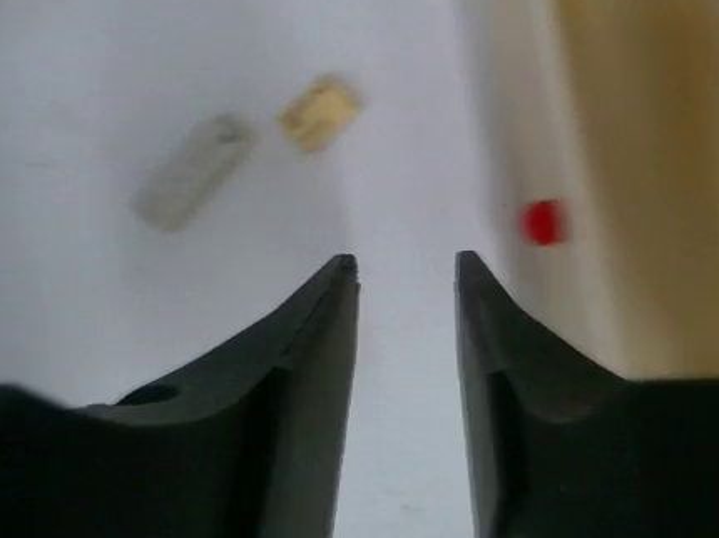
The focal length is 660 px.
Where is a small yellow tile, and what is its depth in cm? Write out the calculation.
Pixel: (328, 106)
Opposite edges: (294, 139), (346, 87)
Apparent size = √((346 - 294)² + (139 - 87)²) = 74 px
True size ≈ 3.4 cm
Depth = focal length · true size / apparent size = 660 · 3.4 / 74 = 30.3 cm
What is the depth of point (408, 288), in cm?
30.5
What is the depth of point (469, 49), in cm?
32.0
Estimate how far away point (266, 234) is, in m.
0.305
